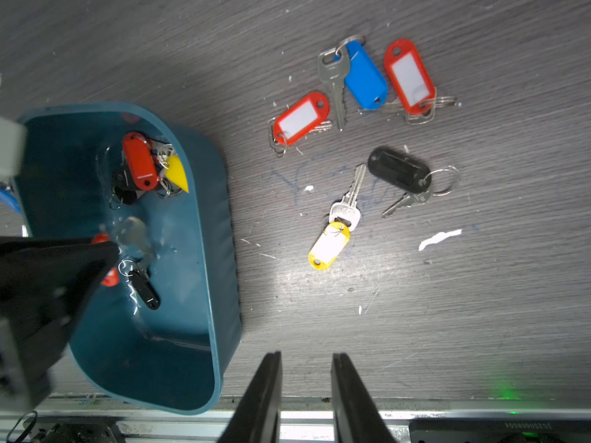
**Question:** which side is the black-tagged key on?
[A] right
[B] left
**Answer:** [A]

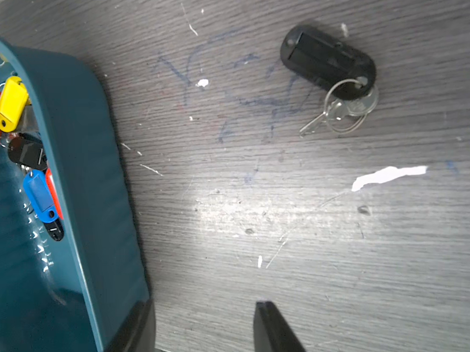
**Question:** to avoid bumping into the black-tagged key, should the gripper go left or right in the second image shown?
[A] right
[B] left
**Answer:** [B]

